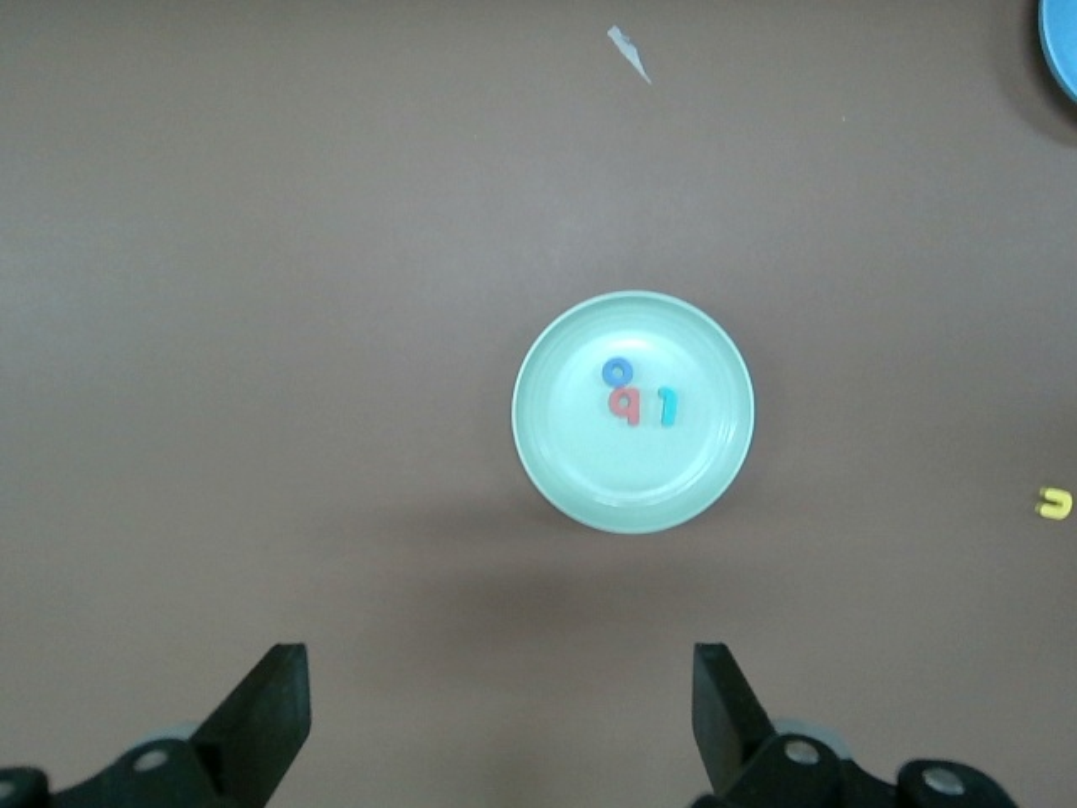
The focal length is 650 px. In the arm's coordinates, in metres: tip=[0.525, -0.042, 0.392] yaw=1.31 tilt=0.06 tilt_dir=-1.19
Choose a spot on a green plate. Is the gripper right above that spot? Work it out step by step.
Green plate: pixel (572, 457)
Where the gripper would land: (554, 428)
Offset right in the picture ≈ 0.015 m
Offset up in the picture ≈ -0.025 m
Picture right, in the arm's axes = (cos(yaw), sin(yaw)) = (cos(1.31), sin(1.31)) = (0.258, 0.966)
Picture up, in the arm's axes = (-sin(yaw), cos(yaw)) = (-0.966, 0.258)
Move = offset right × picture right + offset up × picture up = 0.015 × (0.258, 0.966) + (-0.025) × (-0.966, 0.258) = (0.028, 0.008) m
Target = tip + move = (0.525, -0.042) + (0.028, 0.008) = (0.553, -0.034) m
Length of the move = √(0.028² + 0.008²) = 0.029 m
Lined up (within 0.02 m)? 0.029 ≥ 0.02, so no
